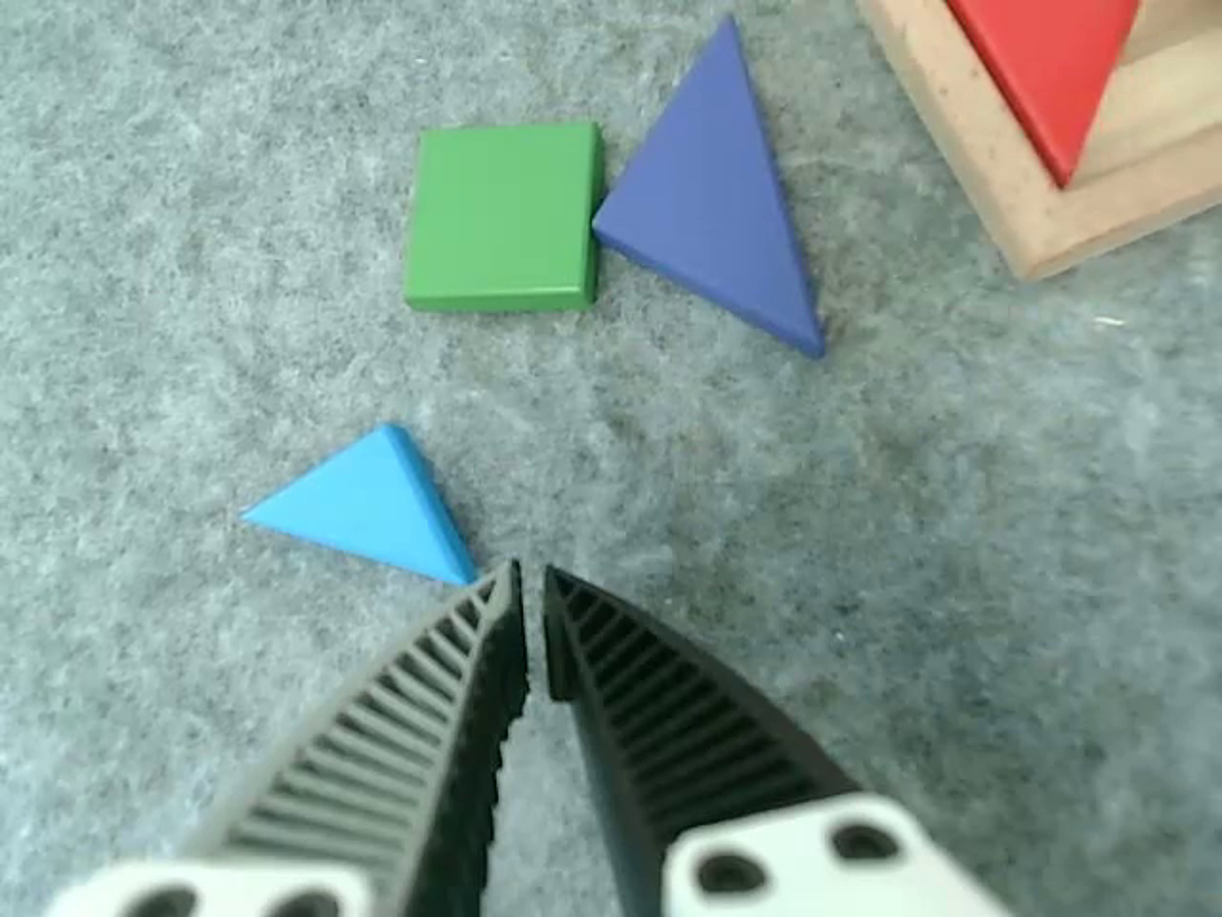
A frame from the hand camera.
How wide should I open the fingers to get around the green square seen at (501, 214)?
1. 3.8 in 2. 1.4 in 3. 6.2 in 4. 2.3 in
2
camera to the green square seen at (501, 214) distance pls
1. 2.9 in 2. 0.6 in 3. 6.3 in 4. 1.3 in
3
